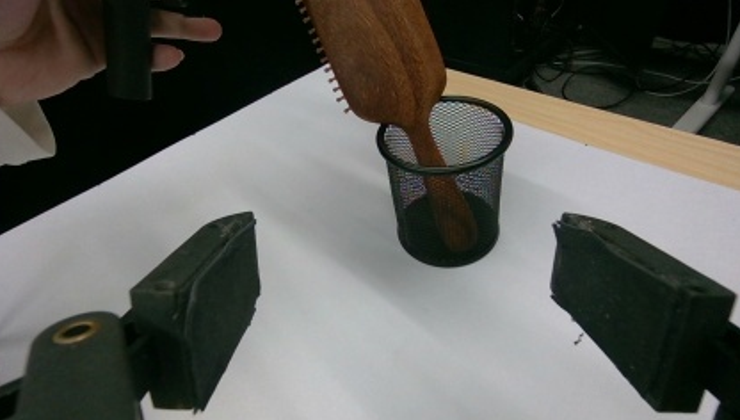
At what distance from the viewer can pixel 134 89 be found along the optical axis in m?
0.23

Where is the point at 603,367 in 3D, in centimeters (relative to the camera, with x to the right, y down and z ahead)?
(13.9, 9.4, 22.8)

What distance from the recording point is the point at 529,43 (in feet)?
5.42

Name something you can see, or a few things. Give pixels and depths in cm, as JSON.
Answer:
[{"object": "cup", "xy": [443, 180], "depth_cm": 23.7}]

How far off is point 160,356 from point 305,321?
0.23m

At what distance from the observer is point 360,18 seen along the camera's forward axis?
0.827 ft

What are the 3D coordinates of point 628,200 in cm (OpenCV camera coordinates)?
(21.2, -0.8, 31.3)

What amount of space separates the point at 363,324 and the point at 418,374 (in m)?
0.05

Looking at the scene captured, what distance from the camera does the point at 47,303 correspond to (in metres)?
0.34

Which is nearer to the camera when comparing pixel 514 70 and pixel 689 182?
pixel 689 182

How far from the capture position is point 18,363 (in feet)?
0.98

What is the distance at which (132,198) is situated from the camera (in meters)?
0.43

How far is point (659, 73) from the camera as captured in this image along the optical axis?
5.075 feet

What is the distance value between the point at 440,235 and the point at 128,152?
607 mm

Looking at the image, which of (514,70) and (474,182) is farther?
(514,70)

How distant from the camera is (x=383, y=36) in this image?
0.844 ft

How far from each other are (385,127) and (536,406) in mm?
198

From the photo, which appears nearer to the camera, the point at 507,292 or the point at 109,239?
the point at 507,292
